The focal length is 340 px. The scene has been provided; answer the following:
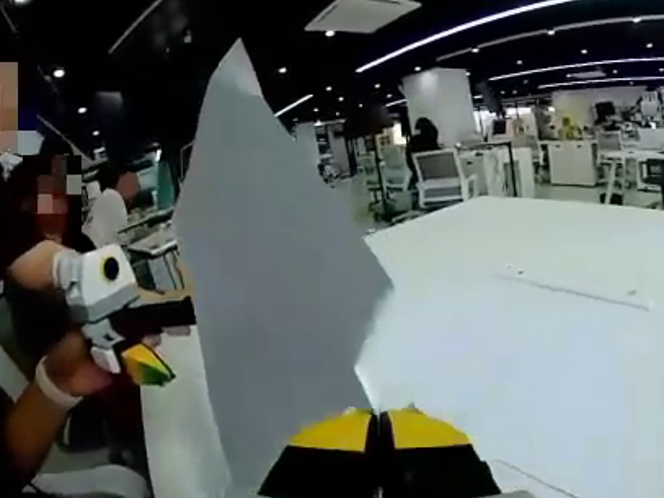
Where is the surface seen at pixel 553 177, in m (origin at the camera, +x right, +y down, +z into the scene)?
(3.311, -1.127, 4.296)

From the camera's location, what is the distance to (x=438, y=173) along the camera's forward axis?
9.363ft

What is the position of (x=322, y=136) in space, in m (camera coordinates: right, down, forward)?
(-0.174, -1.674, 4.909)

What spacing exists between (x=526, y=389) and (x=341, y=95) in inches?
208.40

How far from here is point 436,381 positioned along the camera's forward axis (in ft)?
1.083

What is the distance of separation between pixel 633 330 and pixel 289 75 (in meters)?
5.405

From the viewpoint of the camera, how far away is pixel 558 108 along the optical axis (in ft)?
14.372

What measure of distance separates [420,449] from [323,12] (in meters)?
3.541

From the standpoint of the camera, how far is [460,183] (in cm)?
276.1

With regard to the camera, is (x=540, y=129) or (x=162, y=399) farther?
(x=540, y=129)

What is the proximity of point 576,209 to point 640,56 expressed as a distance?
5.820 meters

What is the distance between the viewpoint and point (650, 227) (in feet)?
1.781

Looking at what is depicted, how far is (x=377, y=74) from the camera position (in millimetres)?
4924

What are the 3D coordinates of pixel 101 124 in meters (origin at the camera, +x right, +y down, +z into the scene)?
(-1.082, -0.566, 1.242)

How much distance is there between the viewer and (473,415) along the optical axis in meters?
0.266

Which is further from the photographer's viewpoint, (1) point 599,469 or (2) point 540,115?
(2) point 540,115

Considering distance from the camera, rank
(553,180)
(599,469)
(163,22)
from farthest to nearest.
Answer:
(553,180) → (163,22) → (599,469)

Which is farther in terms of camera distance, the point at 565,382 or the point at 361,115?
the point at 361,115

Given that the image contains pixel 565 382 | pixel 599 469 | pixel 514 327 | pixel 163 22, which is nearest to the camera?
pixel 599 469

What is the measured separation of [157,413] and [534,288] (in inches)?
22.29

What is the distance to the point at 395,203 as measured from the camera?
433.2 centimetres

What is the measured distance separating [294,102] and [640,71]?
5.988 meters

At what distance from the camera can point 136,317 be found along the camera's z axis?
1.040 ft
